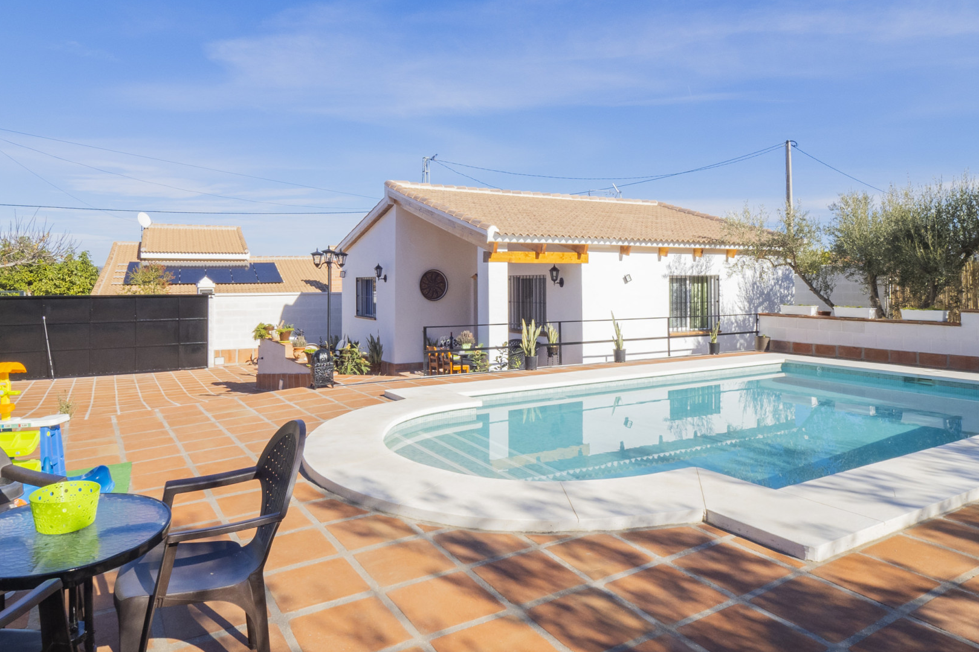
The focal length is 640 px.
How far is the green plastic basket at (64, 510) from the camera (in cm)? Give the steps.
Edge pixels: (28, 498), (99, 498)
True size ≈ 27.1 cm
Size in pixels = 99 − 28 = 71 px
Distance from the camera = focal length × true size / size in pixels = 640 × 27.1 / 71 = 244.3 cm
